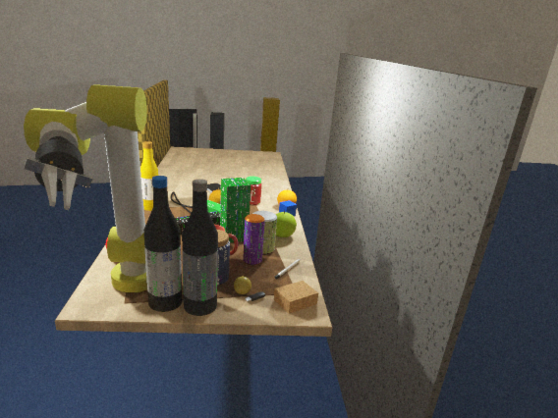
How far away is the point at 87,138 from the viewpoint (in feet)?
2.74

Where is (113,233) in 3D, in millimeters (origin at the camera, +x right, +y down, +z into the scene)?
(-382, 56, 947)

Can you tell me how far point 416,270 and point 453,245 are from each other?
203mm

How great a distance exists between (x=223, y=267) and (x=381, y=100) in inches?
33.70

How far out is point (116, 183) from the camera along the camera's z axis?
877 millimetres

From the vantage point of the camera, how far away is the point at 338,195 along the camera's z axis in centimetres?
204.5

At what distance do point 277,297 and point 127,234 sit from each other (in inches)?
14.80

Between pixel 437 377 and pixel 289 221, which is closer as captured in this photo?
pixel 437 377

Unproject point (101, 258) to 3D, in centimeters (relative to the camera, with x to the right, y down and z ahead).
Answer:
(-48.2, 13.5, 111.0)

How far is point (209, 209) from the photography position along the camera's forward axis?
55.45 inches

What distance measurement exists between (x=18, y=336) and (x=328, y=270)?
1.58 m

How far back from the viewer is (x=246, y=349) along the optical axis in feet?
6.60

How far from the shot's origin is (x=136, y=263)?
37.97 inches

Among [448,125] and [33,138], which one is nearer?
[33,138]

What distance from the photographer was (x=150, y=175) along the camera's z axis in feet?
4.55

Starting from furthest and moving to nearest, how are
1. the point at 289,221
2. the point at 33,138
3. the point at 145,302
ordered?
the point at 289,221, the point at 145,302, the point at 33,138

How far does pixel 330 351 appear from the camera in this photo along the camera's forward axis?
2.04 metres
